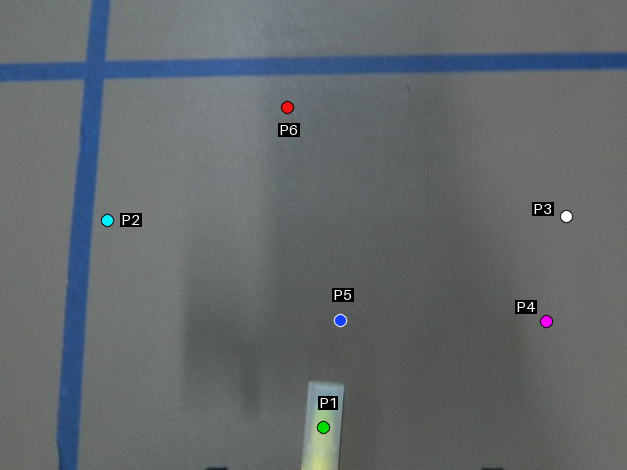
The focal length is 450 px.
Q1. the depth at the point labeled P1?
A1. Approximately 19.6 cm.

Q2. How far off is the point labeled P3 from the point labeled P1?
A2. Approximately 15.3 cm.

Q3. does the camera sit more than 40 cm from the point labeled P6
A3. No.

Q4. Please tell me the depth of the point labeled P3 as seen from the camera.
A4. Approximately 22.1 cm.

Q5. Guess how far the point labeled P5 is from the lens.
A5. Approximately 21.1 cm.

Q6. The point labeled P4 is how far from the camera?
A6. Approximately 21.2 cm.

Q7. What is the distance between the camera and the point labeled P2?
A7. Approximately 21.8 cm.

